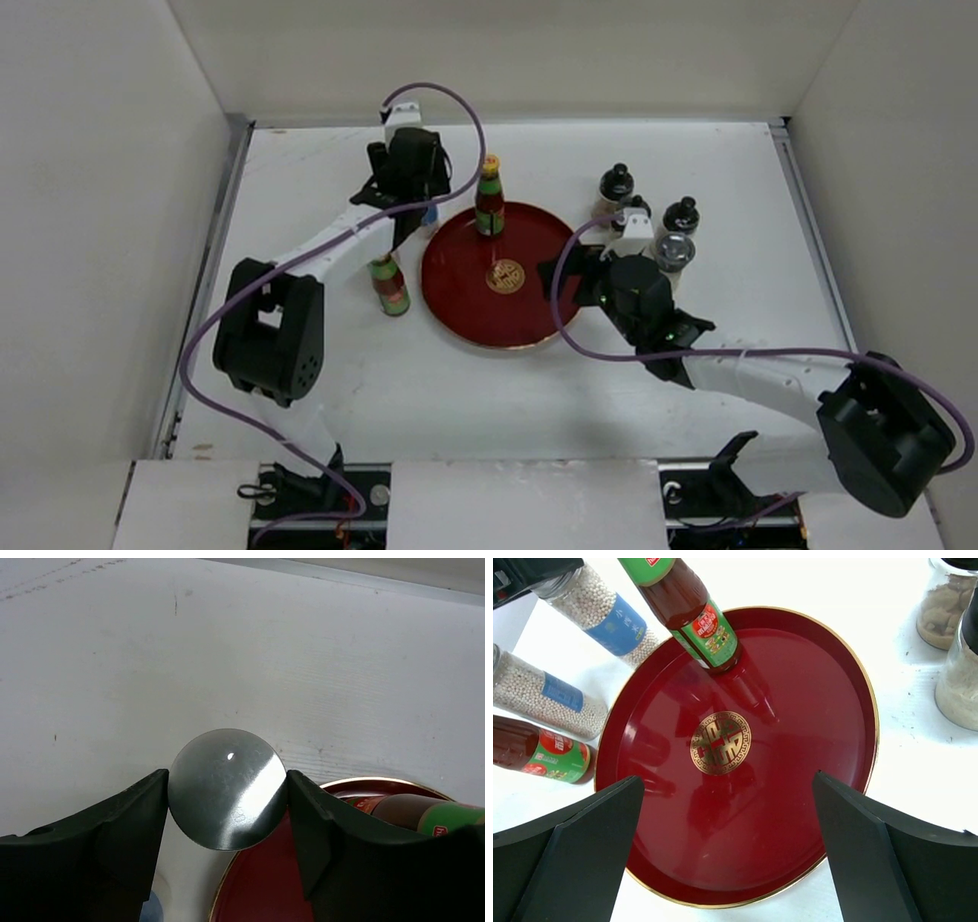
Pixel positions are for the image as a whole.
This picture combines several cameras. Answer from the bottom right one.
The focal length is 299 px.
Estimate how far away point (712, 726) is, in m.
0.320
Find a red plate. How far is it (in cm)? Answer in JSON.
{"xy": [796, 786], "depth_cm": 26.2}
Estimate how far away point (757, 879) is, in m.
0.250
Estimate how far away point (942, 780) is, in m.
0.222
